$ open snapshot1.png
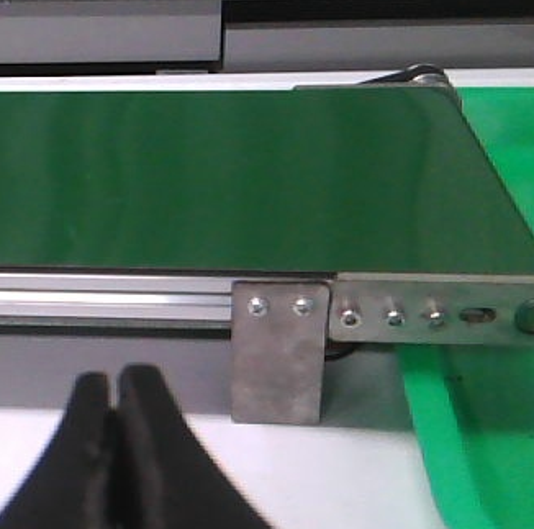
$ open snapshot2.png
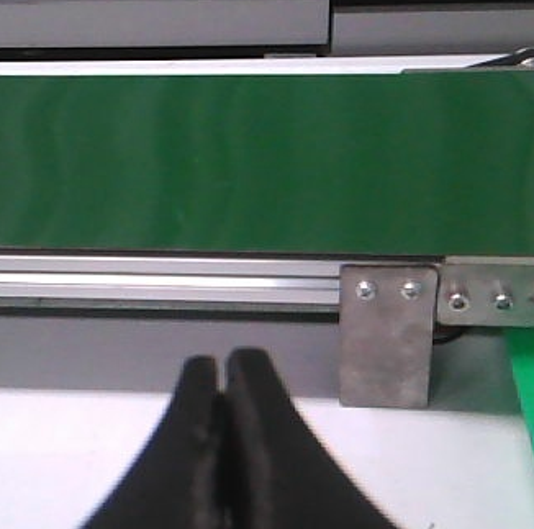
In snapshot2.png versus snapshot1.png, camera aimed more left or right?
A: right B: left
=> B: left
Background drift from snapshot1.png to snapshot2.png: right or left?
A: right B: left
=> A: right
